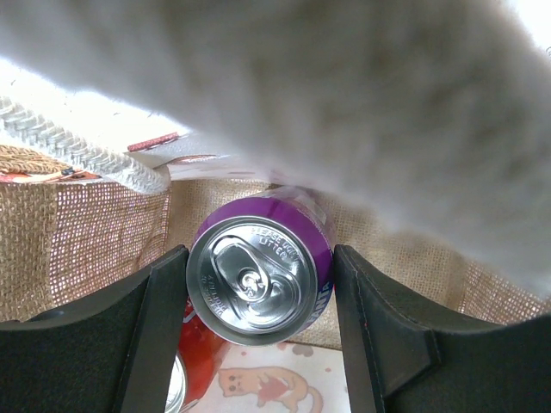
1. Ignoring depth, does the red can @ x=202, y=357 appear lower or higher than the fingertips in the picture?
Lower.
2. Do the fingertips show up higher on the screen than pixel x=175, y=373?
Yes.
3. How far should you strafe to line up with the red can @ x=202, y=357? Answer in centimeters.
2.8 cm left.
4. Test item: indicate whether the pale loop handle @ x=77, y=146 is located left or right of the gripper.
Left.
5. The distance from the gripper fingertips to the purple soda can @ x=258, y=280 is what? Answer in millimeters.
26 mm.
